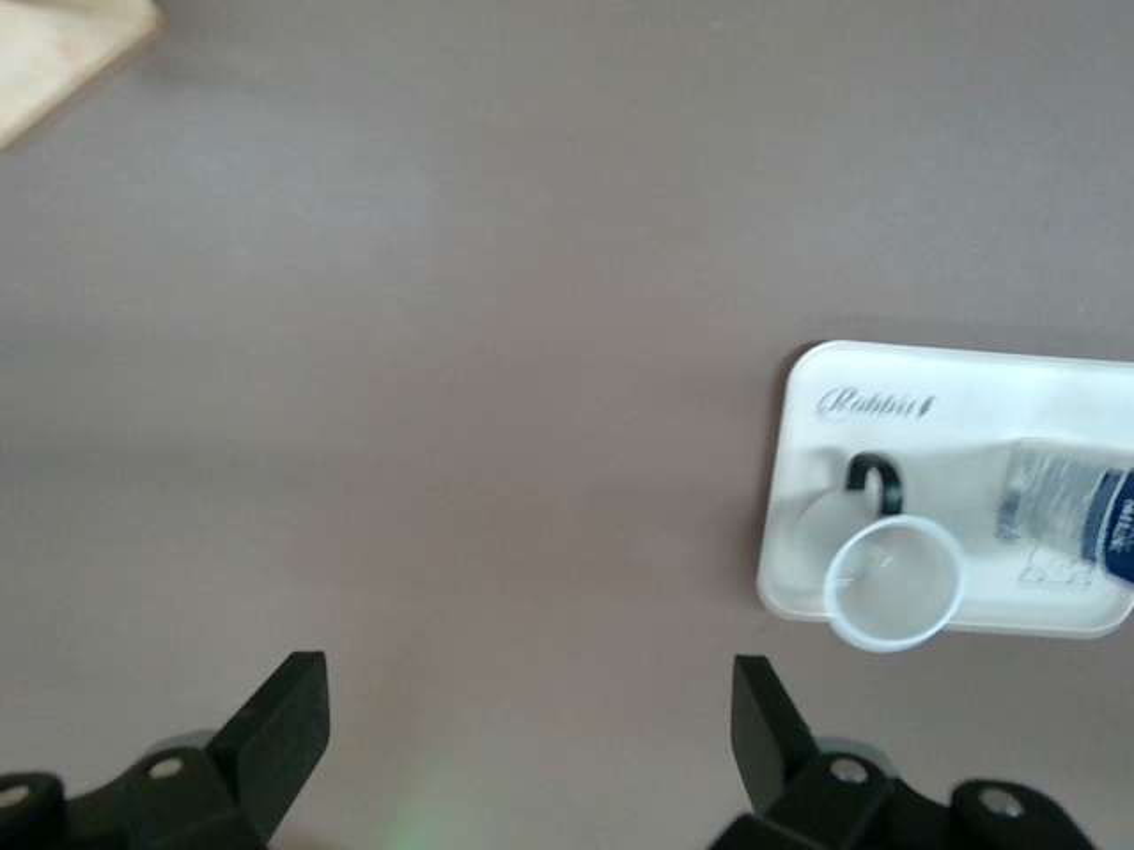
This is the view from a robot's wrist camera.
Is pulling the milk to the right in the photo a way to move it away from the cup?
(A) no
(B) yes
(B) yes

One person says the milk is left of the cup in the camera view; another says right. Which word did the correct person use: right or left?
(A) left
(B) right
(B) right

